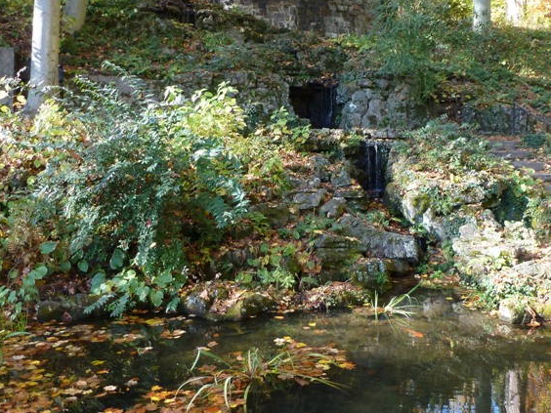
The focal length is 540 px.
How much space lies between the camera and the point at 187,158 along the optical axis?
630cm

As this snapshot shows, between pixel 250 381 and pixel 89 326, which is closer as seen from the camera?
pixel 250 381

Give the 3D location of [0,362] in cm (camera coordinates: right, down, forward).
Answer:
(-222, 126, 457)

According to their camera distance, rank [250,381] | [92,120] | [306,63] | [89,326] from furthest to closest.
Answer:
[306,63] > [92,120] > [89,326] > [250,381]

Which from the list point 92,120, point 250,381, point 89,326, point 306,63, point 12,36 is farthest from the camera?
point 306,63

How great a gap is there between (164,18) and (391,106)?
686 centimetres

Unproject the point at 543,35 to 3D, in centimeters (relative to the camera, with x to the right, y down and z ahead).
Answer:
(906, -577, 1752)

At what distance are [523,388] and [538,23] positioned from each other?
62.7 ft

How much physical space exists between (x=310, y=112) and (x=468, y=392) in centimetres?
1032

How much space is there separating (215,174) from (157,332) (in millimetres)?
1859

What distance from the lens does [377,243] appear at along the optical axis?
7.34 metres

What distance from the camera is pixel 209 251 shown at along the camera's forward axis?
21.8 ft

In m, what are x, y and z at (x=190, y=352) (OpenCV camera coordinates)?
(-0.74, 1.28, 4.88)

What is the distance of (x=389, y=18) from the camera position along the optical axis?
39.8 ft

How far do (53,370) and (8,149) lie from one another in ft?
12.4

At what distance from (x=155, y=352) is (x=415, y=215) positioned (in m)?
4.65

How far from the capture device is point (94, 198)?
237 inches

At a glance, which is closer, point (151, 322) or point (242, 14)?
point (151, 322)

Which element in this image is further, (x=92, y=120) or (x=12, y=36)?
(x=12, y=36)

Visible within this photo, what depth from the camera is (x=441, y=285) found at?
6803 mm

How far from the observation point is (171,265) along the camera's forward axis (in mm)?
6131

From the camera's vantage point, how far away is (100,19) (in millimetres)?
13680

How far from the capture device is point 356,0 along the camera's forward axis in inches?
726
